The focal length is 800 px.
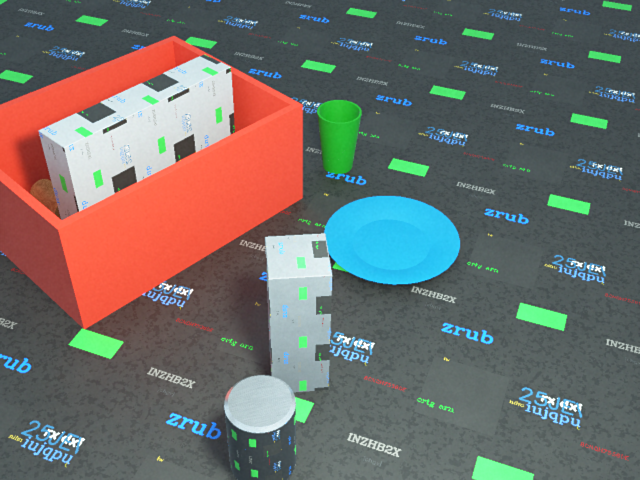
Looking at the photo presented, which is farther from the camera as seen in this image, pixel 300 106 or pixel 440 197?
pixel 440 197

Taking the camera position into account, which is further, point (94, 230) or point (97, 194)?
point (97, 194)

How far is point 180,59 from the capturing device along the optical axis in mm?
1303

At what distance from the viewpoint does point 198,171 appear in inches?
41.62

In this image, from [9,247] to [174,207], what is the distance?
0.25m

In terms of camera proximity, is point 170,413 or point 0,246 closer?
point 170,413

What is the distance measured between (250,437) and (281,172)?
48.9 cm

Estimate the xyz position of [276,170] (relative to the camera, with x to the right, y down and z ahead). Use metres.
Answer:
(-0.064, -0.103, 1.178)

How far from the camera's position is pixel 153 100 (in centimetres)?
109.6

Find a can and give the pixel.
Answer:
(261, 428)

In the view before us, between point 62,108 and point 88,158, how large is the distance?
200 mm

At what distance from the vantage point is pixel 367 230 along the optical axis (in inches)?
47.09

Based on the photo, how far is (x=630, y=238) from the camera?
3.927 feet

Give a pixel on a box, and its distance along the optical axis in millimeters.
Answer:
(299, 310), 876 millimeters

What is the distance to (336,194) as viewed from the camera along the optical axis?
4.162 ft

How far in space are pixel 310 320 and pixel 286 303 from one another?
0.04 m

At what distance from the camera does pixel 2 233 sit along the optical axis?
1106mm

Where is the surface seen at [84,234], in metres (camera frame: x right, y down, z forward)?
(-0.285, -0.007, 0.964)

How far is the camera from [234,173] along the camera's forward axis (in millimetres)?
1112
